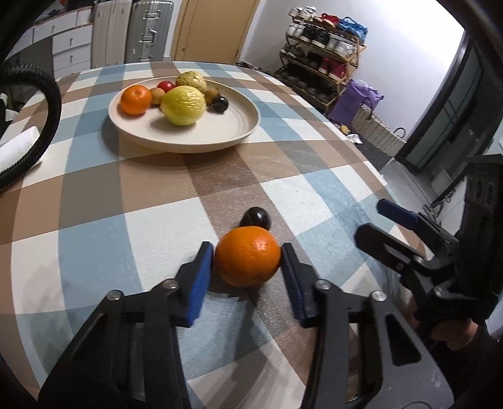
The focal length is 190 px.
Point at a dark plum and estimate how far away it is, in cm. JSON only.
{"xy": [256, 218], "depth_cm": 15.8}
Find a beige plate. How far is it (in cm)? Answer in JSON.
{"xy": [220, 132], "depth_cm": 25.4}
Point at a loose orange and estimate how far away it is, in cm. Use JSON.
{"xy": [247, 256], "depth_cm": 10.9}
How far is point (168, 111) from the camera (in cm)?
20.8
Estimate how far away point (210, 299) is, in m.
0.126
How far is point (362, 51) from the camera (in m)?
1.205
